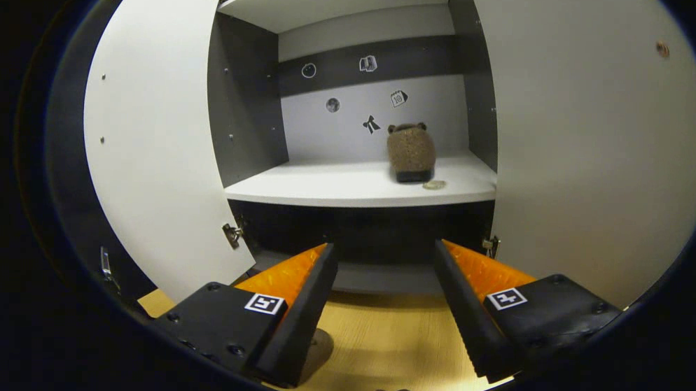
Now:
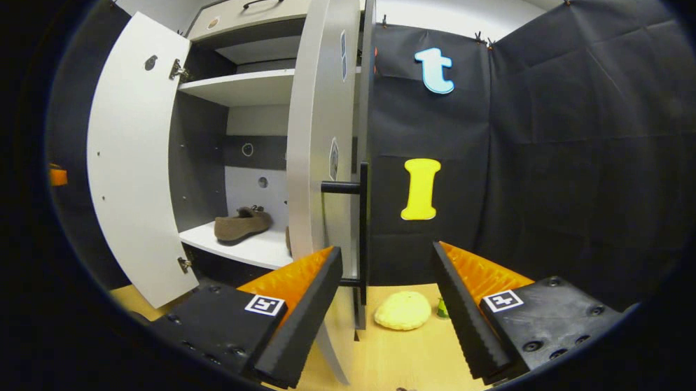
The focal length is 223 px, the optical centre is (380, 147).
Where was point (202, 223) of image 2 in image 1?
[255, 171]
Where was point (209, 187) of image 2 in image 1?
[262, 123]
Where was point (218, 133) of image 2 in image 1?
[268, 60]
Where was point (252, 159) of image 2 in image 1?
[315, 80]
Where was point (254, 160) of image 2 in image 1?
[318, 81]
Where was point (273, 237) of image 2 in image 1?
[360, 166]
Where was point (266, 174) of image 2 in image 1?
[336, 94]
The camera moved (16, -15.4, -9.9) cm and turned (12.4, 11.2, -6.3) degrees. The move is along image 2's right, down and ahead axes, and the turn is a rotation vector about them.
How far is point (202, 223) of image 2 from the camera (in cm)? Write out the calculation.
Same point in image 1: (255, 171)
Lens distortion: too large to triangulate
Depth ≈ 49.1 cm
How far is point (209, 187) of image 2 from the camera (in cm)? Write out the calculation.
Same point in image 1: (262, 123)
Lens distortion: too large to triangulate
Depth ≈ 55.7 cm
